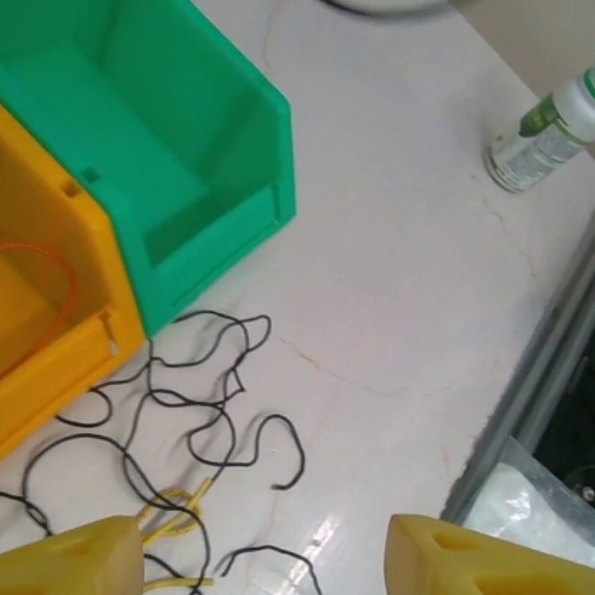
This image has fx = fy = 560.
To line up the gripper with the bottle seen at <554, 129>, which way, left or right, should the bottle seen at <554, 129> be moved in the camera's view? Left
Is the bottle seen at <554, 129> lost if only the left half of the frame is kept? Yes
